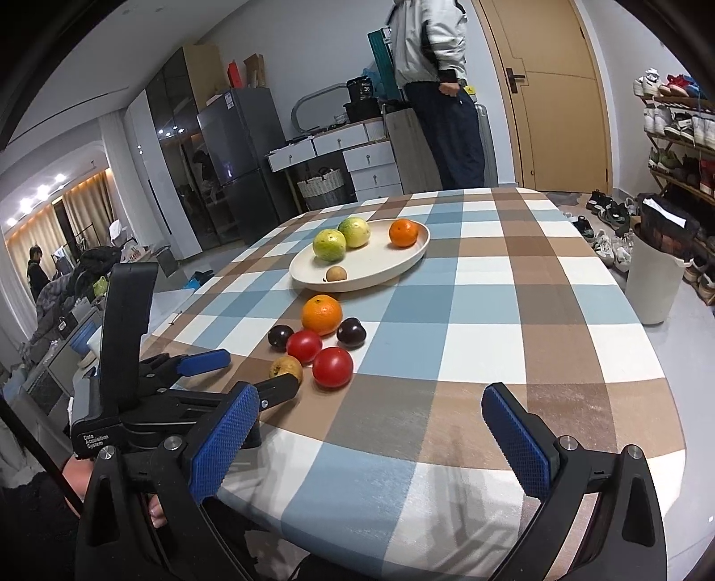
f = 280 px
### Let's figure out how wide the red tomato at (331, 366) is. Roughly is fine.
3 centimeters

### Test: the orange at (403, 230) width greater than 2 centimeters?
yep

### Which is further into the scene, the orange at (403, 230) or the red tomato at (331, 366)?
the orange

